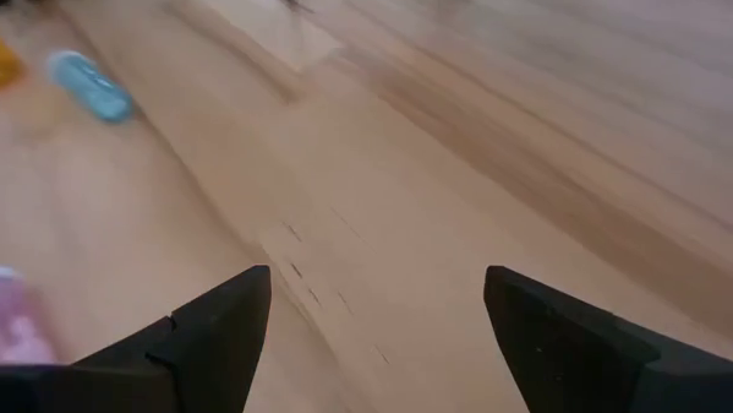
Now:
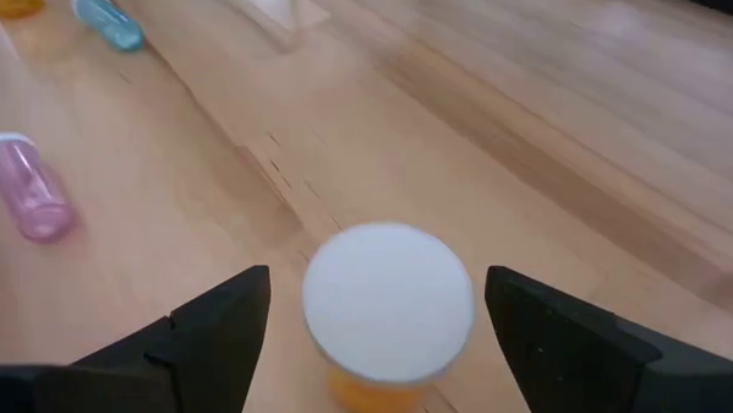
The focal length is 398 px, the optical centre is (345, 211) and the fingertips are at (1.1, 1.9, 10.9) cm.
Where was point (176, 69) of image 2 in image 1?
[170, 138]
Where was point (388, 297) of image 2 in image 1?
out of view
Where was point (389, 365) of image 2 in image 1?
out of view
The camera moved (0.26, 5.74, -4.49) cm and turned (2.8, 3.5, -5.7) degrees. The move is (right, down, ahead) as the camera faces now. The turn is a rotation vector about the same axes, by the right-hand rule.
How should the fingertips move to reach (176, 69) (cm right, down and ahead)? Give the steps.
Match in image 1: (170, 138)
Lens distortion: small
With the camera's turn undone = (170, 138) rotated by (-2.8, -3.5, 5.7) degrees = (149, 138)
Shift in y = 138 - 69 = 69 px
Pixels from centre = 138 - 211 = -73 px
Depth = (focal length * move down - pixels from centre * move ahead) / shift = (398 * 5.74 - (-73) * (-4.49)) / 69 = (2284.52 - 327.77) / 69 = 1956.75 / 69 = 28.4 cm
Right of the camera = (x - centre x) * depth / focal length = (176 - 345) * 28.4 / 398 = -12.1 cm
Down from the camera = (y - centre y) * depth / focal length = (69 - 211) * 28.4 / 398 = -10.1 cm
From the fingertips = (right, down, depth) - fingertips = (-12.1, -10.1, 28.4) - (1.1, 1.9, 10.9) = (-13.2, -12.0, 17.5) cm
If I closed now, would that point be between the fingertips? no
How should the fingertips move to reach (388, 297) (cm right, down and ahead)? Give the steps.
Match in image 1: out of view, so can't triangulate
Estimated depth ≈ 10.4 cm
Right of the camera = (x - centre x) * depth / focal length = (388 - 345) * 10.4 / 398 = 1.1 cm
Down from the camera = (y - centre y) * depth / focal length = (297 - 211) * 10.4 / 398 = 2.2 cm
From the fingertips = (right, down, depth) - fingertips = (1.1, 2.2, 10.4) - (1.1, 1.9, 10.9) = (0.0, 0.3, -0.5) cm
If I closed now, would that point be between the fingertips? yes
